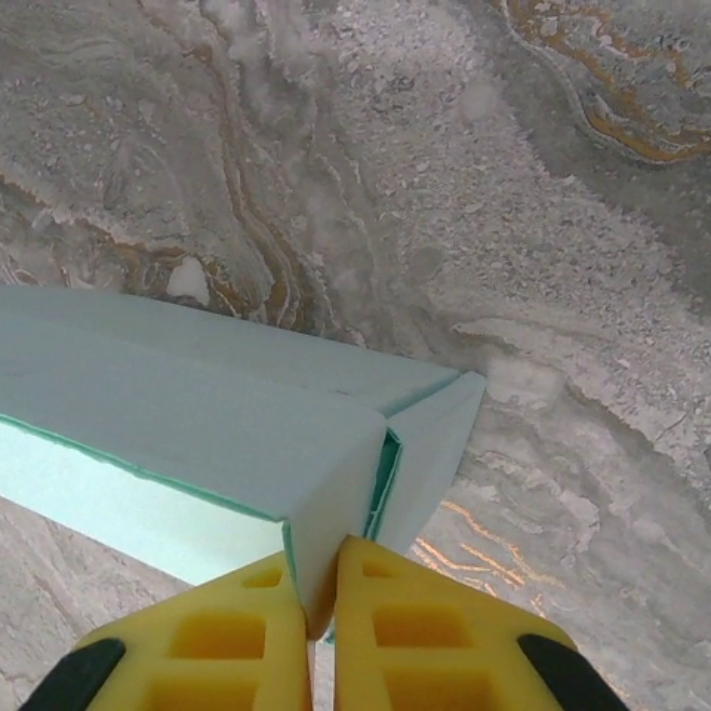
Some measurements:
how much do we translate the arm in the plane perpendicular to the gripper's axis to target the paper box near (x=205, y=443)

1.9 centimeters to the left, 1.9 centimeters up

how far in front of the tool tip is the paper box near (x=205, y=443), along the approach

0.9 centimeters

